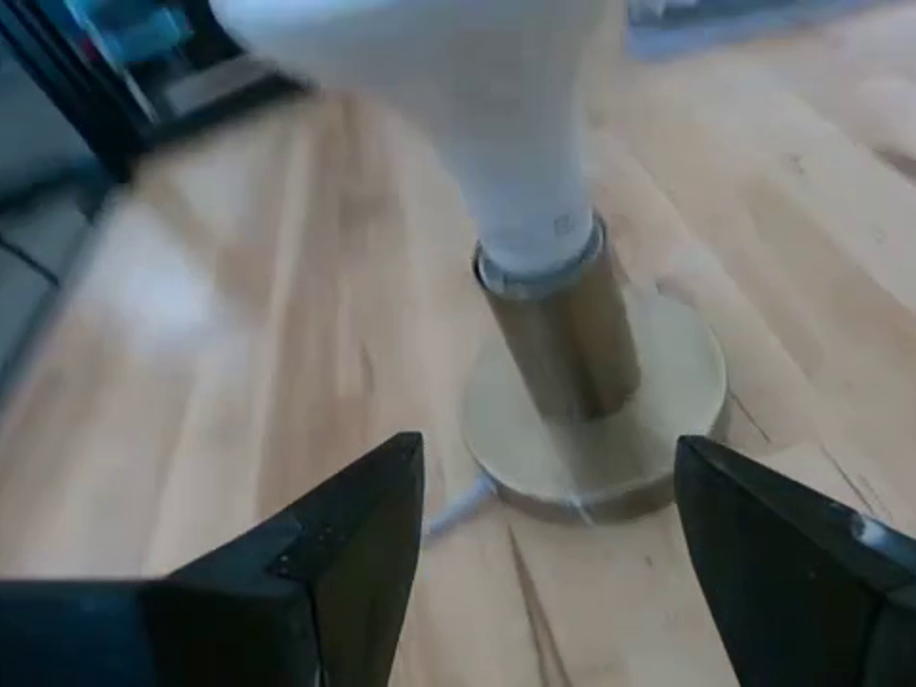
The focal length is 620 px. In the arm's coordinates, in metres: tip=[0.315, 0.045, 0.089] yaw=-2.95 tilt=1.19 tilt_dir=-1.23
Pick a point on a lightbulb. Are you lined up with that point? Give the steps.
Lightbulb: pixel (466, 60)
Spot straight below the gripper: (651, 644)
Gap right in the image: about 0.005 m (as if seen from straight overhead; perspective puts the point's pixel left of the landing spot)
Gap up in the image: about 0.042 m
Image right, in the arm's axes = (cos(yaw), sin(yaw)) = (cos(-2.95), sin(-2.95)) = (-0.982, -0.190)
Image up, in the arm's axes = (-sin(yaw), cos(yaw)) = (0.190, -0.982)
Move = gap right * image right + gap up * image up = 0.005 * (-0.982, -0.190) + 0.042 * (0.190, -0.982) = (0.003, -0.042) m
Target = tip + move = (0.315, 0.045) + (0.003, -0.042) = (0.318, 0.003) m
Distance to move = sqrt(0.003^2 + (-0.042)^2) = 0.042 m
Lined up (within 0.02 m)? 0.042 >= 0.02, so no
